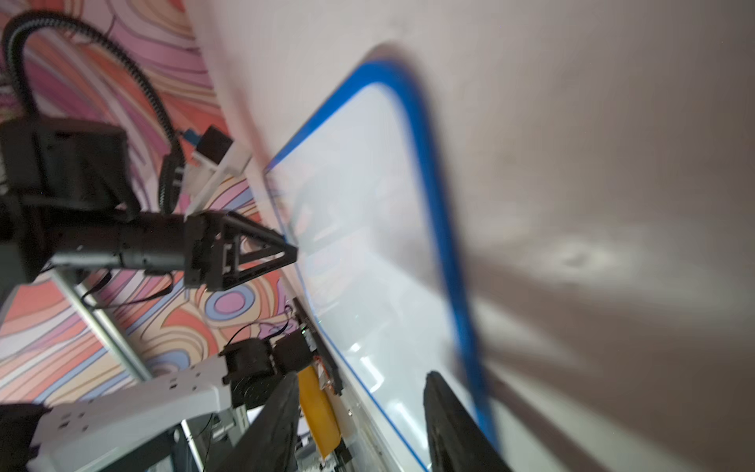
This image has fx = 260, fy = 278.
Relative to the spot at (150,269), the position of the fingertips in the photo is lower.
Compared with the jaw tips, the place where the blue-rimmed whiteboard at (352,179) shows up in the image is higher.
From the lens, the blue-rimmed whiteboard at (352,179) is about 4.7 in away.
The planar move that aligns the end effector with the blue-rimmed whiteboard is 0.3 in left and 2.2 in up.
